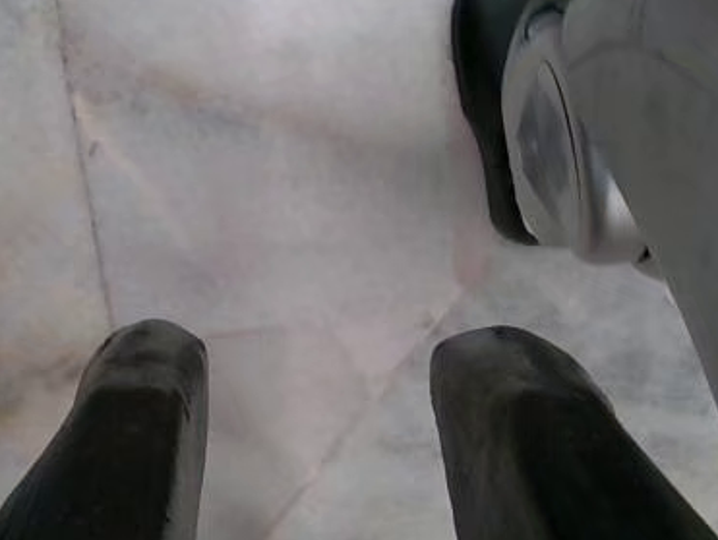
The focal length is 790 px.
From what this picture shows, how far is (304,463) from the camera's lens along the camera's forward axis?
66.1cm

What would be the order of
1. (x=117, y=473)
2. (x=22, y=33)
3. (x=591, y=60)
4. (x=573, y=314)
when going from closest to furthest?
(x=117, y=473) → (x=591, y=60) → (x=22, y=33) → (x=573, y=314)

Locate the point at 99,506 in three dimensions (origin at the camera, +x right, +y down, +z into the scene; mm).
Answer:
(-20, 19, 59)

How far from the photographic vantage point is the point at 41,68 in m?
0.55

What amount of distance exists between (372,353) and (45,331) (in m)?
0.27

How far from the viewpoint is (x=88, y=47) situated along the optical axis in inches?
21.76

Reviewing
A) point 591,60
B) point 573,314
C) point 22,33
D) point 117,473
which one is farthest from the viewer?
point 573,314

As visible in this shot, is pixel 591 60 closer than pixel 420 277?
Yes

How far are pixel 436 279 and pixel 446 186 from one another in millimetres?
73

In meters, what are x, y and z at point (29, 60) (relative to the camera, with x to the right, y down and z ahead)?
(-0.238, -0.152, 0.552)

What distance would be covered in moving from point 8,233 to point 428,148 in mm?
327

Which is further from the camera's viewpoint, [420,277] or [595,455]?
[420,277]

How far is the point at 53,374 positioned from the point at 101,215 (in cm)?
14.3

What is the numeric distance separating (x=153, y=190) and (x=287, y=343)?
160 mm

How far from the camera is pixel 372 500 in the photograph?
677 millimetres

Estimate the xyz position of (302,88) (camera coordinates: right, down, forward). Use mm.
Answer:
(-42, -131, 575)

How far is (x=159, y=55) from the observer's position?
0.56 metres

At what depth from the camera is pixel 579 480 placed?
0.220ft

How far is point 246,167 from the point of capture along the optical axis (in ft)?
1.92

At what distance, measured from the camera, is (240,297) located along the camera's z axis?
0.61m

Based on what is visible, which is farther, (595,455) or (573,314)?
(573,314)

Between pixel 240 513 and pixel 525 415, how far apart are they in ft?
2.10

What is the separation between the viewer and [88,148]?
1.876 feet
